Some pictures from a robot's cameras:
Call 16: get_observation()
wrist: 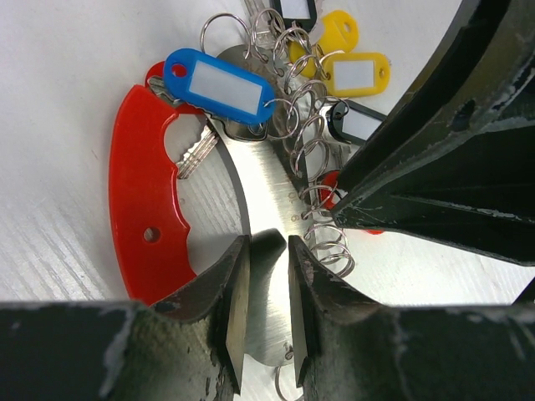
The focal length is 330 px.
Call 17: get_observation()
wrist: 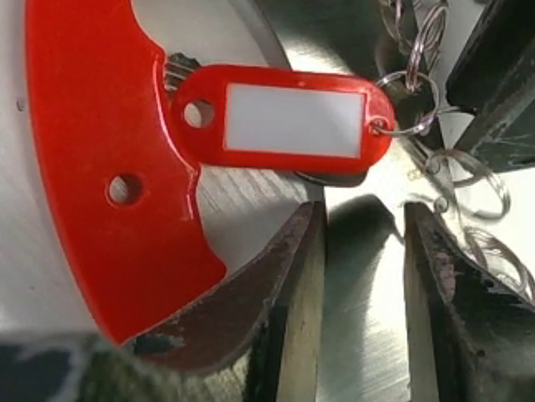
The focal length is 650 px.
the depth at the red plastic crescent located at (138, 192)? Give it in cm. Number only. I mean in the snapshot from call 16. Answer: 12.4
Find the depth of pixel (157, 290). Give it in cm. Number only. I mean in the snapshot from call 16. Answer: 12.8
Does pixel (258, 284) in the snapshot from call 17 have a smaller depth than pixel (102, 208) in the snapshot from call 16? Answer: yes
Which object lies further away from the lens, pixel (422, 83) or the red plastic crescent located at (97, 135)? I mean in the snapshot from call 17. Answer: pixel (422, 83)
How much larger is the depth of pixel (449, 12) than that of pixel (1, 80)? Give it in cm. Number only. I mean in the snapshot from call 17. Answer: 2.7
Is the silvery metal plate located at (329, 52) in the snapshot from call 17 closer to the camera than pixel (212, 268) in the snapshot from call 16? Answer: no
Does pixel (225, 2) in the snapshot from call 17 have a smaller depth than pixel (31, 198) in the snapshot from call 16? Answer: no
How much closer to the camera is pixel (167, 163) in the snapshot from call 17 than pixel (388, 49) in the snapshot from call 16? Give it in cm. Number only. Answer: 5.1
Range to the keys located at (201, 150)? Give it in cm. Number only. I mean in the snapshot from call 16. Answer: 14.1
